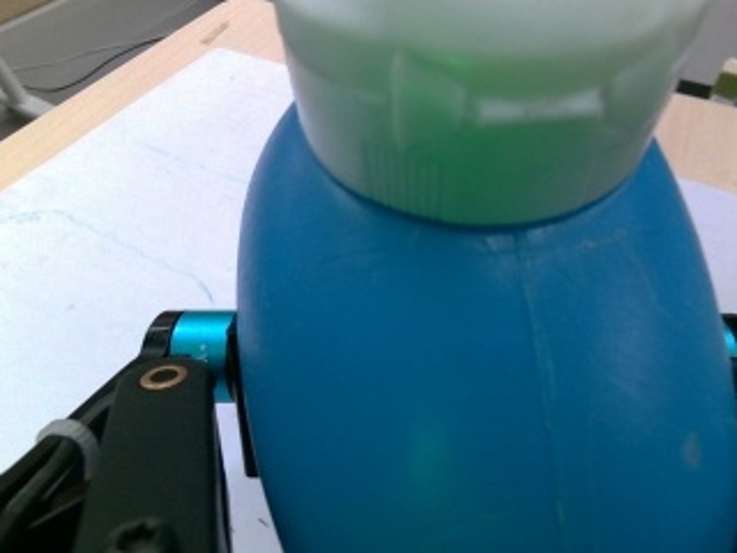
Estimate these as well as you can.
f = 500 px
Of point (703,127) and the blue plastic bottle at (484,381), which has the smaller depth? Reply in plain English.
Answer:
Looks like the blue plastic bottle at (484,381).
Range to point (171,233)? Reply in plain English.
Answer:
Looks like 0.305 m.
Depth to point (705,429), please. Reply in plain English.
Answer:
I'd say 0.063 m.
